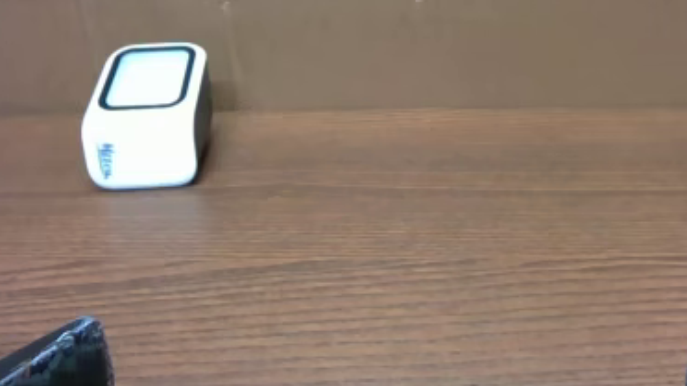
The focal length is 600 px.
Looking down the gripper's axis, the fingertips are behind the small white box at (148, 115) by 373 mm.
Relative to the jaws, the side-to-side position of the small white box at (148, 115) is 203 mm to the left.
